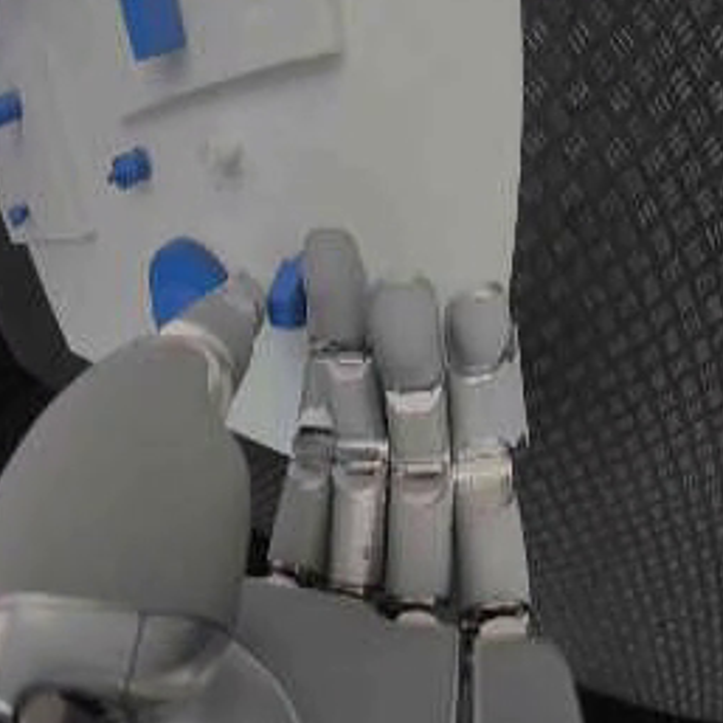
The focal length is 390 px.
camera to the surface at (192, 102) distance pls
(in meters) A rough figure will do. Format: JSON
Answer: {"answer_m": 0.13}
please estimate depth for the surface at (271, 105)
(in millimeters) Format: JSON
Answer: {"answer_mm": 120}
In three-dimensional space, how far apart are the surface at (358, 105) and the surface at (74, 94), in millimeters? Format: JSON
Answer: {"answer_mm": 157}
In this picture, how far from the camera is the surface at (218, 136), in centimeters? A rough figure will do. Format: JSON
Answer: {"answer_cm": 13}
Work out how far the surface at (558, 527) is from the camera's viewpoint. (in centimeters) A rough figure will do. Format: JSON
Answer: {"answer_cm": 16}
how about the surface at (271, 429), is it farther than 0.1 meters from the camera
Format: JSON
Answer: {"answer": true}
